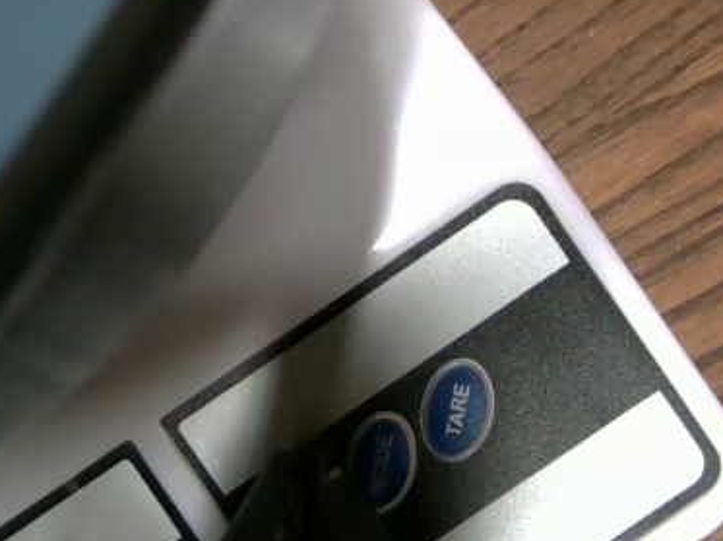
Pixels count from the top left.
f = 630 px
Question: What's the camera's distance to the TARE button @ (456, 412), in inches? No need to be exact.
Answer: It's roughly 4 inches from the lens.

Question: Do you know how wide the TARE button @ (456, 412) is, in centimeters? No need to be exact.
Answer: 1 centimeter or so.

